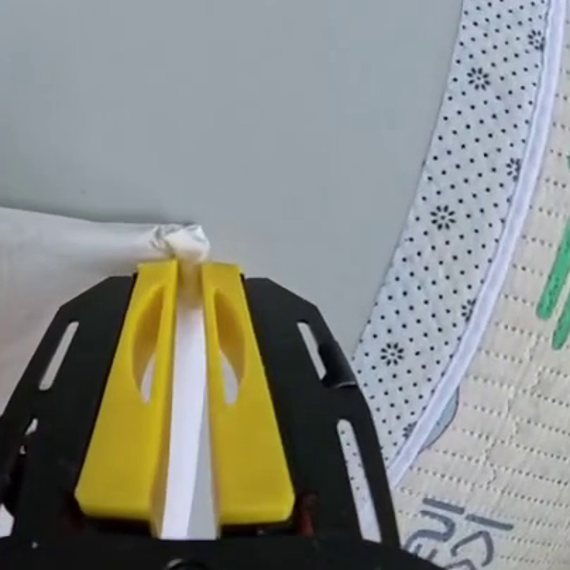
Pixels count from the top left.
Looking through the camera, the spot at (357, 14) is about 6.8 in away.
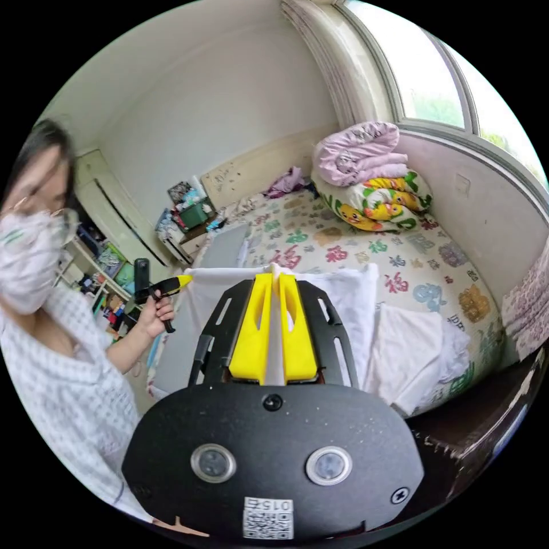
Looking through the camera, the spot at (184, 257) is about 98.2 in away.
